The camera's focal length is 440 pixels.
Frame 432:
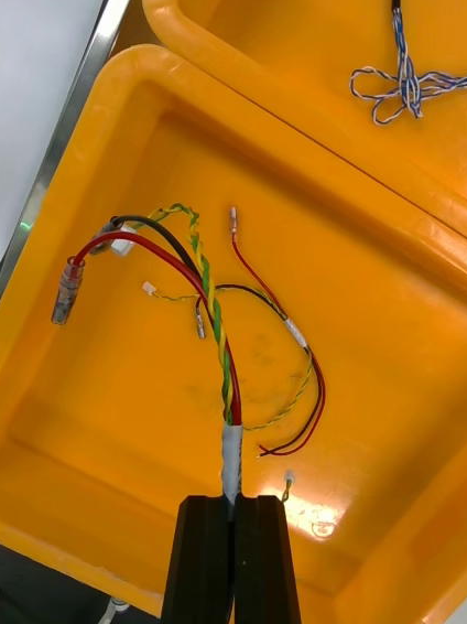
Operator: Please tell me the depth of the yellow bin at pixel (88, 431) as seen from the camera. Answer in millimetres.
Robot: 328
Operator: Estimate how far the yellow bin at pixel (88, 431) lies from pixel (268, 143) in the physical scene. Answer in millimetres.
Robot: 244
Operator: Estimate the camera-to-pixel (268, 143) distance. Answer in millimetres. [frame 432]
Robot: 203
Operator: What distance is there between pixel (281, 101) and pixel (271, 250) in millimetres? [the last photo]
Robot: 102
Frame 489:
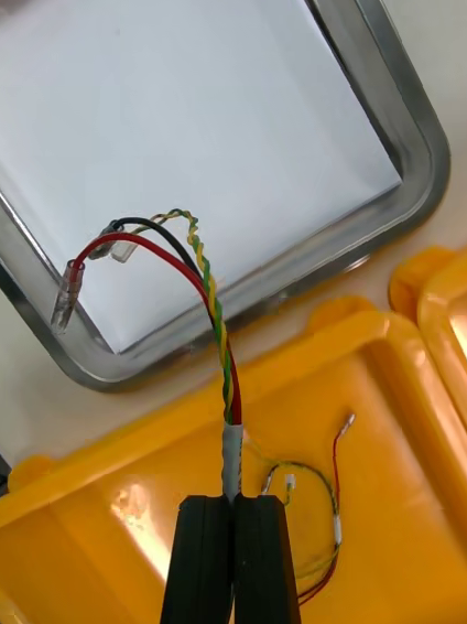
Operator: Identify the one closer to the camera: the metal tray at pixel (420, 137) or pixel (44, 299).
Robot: metal tray at pixel (420, 137)
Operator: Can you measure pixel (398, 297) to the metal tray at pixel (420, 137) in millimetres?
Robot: 95
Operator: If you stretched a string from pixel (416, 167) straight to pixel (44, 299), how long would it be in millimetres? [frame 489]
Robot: 232
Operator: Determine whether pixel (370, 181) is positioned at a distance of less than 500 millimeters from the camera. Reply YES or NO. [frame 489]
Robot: YES.
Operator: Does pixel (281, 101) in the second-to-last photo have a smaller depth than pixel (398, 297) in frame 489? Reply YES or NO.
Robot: YES.
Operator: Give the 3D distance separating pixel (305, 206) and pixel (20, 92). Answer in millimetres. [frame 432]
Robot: 187
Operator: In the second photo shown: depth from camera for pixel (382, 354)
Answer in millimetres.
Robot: 261
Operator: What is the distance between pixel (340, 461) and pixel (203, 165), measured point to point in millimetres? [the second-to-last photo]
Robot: 235
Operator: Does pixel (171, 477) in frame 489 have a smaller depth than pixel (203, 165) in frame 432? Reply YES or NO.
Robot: NO.
